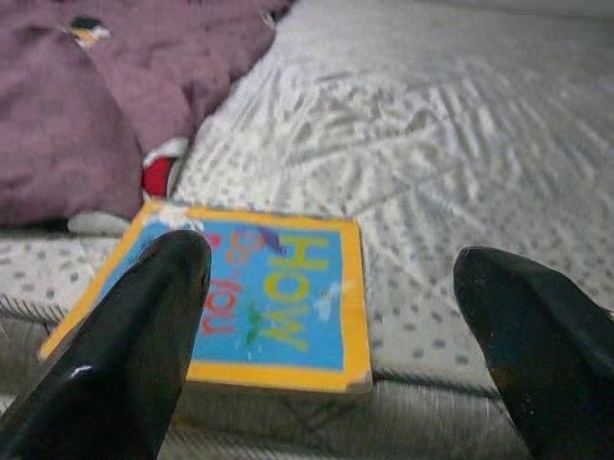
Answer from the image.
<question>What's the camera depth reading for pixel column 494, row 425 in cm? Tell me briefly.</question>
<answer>Estimated at 23.5 cm.</answer>
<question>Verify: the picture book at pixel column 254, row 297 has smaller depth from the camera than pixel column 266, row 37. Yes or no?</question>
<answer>Yes</answer>
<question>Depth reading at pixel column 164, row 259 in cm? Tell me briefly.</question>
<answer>Roughly 8.1 cm from the viewpoint.</answer>
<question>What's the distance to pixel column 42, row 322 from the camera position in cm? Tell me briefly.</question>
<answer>It's about 25.2 cm away.</answer>
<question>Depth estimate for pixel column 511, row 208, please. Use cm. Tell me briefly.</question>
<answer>Somewhere near 38.5 cm.</answer>
